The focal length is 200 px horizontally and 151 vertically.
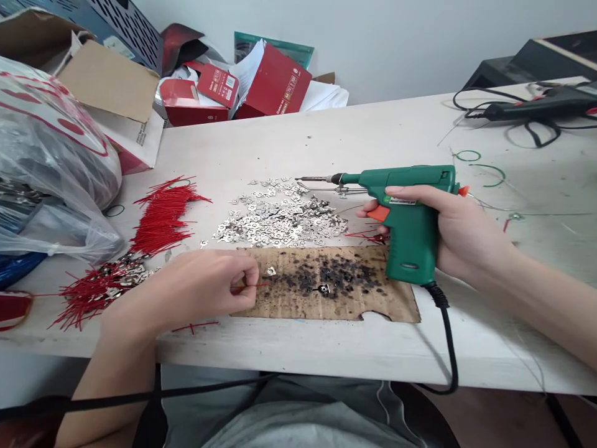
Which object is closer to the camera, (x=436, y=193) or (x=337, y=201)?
(x=436, y=193)

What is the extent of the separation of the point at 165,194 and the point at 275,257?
23.6 centimetres

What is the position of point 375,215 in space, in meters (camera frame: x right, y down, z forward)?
(0.085, -0.012, 0.239)

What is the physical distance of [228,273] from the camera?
0.587 ft

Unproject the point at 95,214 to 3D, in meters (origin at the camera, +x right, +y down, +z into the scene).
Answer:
(-0.260, -0.017, 0.223)

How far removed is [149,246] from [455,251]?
1.222 ft

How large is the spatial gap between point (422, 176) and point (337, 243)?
13.3cm

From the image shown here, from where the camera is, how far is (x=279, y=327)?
22.0 cm

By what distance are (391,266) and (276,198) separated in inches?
7.86

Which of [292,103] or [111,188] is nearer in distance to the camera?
[111,188]

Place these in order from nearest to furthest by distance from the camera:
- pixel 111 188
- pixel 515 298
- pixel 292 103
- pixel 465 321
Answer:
pixel 515 298 < pixel 465 321 < pixel 111 188 < pixel 292 103

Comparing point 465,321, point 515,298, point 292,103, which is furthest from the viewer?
point 292,103

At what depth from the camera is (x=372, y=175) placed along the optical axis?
9.32 inches

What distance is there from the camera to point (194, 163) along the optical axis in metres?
0.379

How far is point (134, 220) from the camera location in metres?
0.311

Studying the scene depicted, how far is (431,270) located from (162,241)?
342 mm

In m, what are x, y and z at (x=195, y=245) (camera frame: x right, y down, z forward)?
(-0.155, 0.043, 0.281)

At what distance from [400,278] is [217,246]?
0.232 metres

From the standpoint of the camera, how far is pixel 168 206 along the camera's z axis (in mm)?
297

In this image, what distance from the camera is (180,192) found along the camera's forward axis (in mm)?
317

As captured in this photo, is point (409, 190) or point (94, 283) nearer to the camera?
point (409, 190)

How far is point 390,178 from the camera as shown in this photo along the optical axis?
22.6cm

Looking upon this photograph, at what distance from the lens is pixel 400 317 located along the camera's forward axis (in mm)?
219
